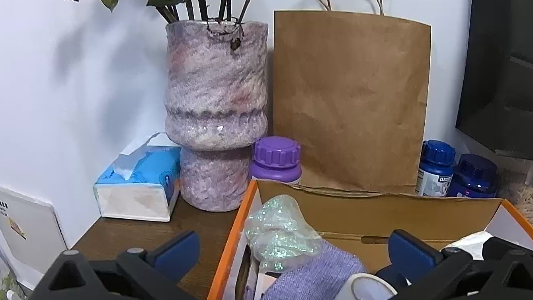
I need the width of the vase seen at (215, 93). 123 millimetres.
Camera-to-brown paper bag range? 342 millimetres.
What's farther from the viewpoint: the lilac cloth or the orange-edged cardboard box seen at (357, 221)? The orange-edged cardboard box.
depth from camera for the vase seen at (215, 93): 305 millimetres.
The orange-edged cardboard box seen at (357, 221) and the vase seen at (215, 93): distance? 216 millimetres.
